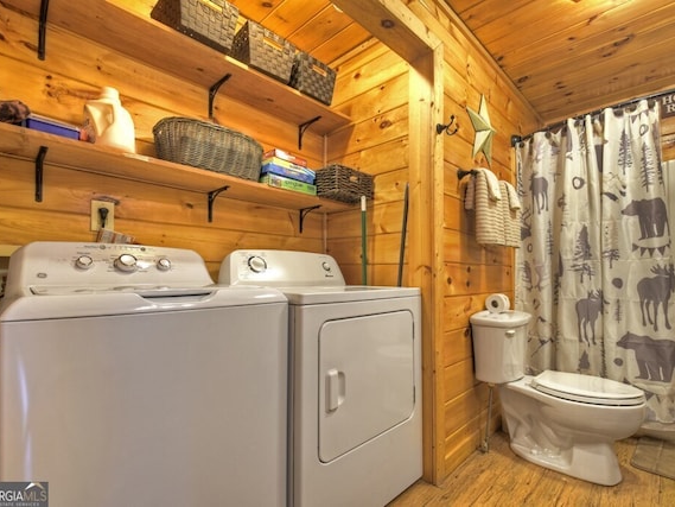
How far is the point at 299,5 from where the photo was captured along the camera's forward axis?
5.57ft

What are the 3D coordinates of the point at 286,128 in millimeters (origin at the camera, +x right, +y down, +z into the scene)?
(-282, -700, 1920)

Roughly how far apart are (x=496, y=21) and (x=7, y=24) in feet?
6.86

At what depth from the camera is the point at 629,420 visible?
4.77ft

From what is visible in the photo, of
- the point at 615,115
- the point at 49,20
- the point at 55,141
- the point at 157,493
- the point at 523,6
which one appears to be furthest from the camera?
the point at 615,115

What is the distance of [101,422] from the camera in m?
0.78

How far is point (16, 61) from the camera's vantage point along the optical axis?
1.18 meters

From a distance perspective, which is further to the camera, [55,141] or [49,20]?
[49,20]

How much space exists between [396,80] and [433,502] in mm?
2032

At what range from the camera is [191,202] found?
1564 millimetres

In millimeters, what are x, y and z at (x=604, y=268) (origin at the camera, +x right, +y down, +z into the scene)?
(1592, 92, 1951)

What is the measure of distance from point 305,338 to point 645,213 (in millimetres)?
2037

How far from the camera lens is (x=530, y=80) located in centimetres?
224

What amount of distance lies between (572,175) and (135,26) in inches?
94.2

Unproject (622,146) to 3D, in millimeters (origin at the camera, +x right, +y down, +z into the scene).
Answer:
(1685, -631, 1931)

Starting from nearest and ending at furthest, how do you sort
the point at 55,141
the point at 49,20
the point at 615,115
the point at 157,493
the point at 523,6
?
the point at 157,493 < the point at 55,141 < the point at 49,20 < the point at 523,6 < the point at 615,115

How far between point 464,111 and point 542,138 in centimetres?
74

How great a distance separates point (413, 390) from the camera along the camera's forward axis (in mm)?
1521

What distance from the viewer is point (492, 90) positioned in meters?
2.12

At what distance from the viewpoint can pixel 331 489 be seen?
46.5 inches

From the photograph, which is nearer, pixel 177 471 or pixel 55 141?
pixel 177 471

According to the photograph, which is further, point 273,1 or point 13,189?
point 273,1

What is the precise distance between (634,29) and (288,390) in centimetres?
248
